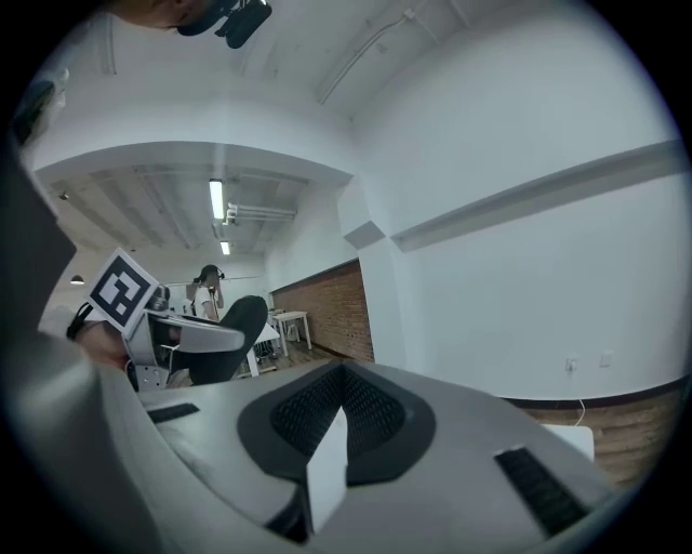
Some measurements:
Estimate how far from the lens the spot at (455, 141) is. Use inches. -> 29.0 inches
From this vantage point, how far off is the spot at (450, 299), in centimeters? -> 106.1 centimeters
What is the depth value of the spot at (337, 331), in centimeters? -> 218.1 centimeters
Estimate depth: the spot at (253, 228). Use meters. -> 3.304 meters
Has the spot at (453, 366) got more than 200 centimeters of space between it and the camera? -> no
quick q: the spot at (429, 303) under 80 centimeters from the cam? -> no
